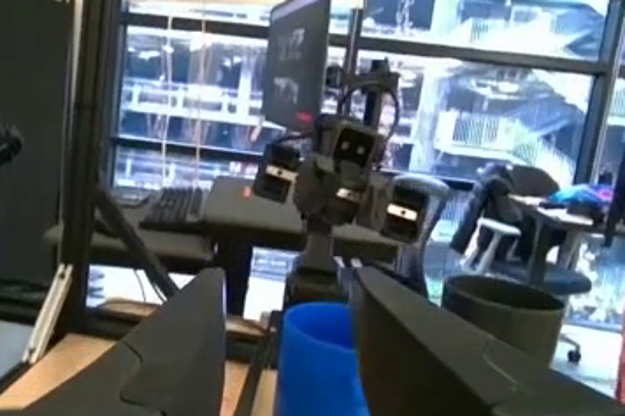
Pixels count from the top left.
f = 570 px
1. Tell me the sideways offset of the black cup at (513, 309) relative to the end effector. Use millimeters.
155 mm to the right or so.
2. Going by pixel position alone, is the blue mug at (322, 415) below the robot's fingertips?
Yes.
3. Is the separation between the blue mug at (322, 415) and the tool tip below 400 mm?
yes
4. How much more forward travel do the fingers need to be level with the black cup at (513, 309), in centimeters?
20.4 cm more.
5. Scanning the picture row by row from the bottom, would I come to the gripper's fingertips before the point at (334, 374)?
No.
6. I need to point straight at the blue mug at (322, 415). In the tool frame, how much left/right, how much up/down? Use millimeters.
It's 41 mm to the right and 203 mm down in the gripper's frame.
